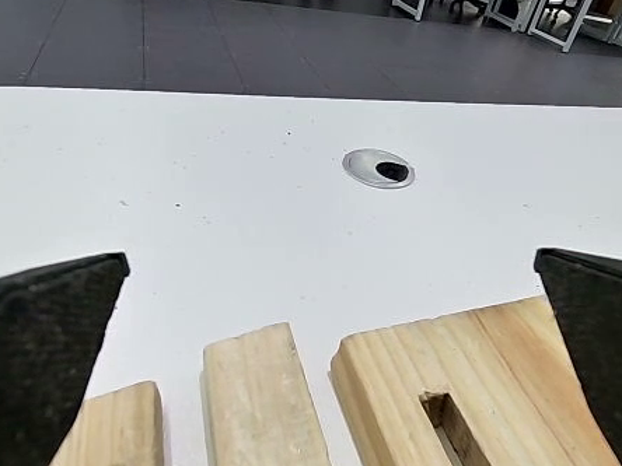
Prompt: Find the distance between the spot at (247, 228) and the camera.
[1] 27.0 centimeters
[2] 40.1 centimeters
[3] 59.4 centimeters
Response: [1]

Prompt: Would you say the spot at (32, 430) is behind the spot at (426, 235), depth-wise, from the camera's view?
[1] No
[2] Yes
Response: [1]

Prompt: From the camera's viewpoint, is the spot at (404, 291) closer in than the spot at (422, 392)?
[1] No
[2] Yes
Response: [1]

